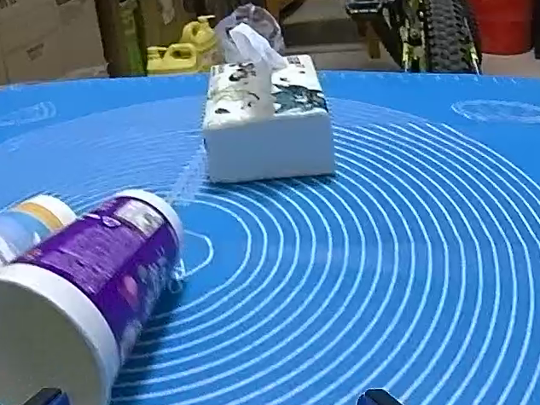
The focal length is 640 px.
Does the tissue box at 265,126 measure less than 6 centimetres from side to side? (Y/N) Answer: N
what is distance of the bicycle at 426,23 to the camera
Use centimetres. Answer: 77.7 centimetres
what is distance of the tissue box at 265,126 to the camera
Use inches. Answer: 17.1 inches
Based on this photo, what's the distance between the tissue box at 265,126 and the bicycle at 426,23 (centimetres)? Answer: 47.1 centimetres
